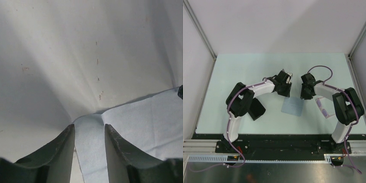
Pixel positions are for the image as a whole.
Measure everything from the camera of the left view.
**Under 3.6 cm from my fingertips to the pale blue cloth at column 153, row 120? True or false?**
false

